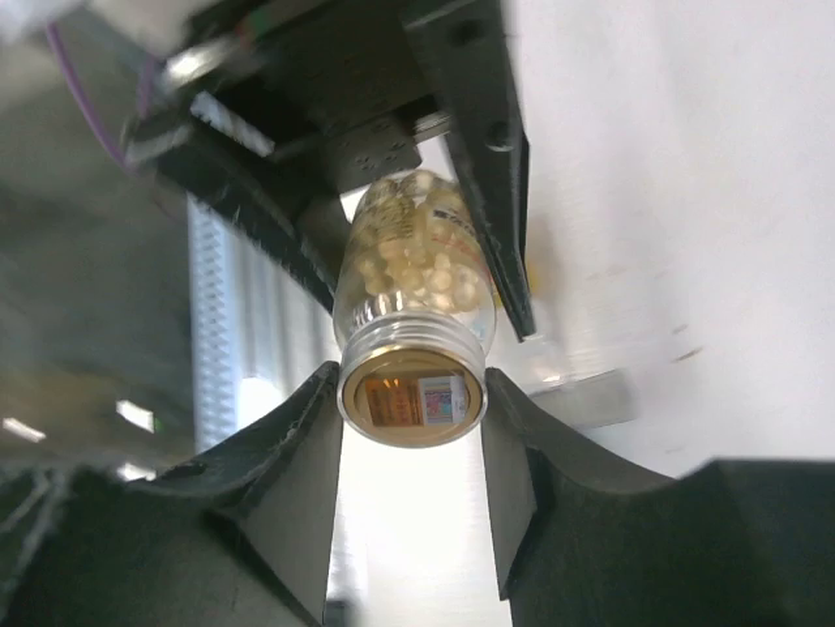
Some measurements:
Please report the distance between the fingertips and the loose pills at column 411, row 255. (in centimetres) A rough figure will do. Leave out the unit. 4
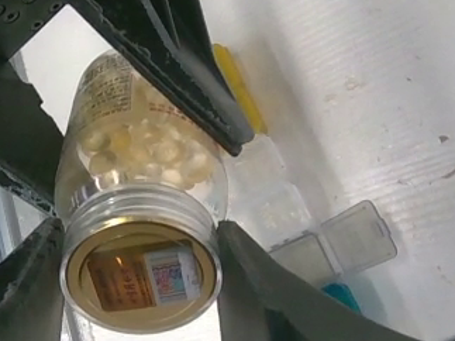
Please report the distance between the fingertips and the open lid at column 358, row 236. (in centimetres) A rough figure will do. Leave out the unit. 14
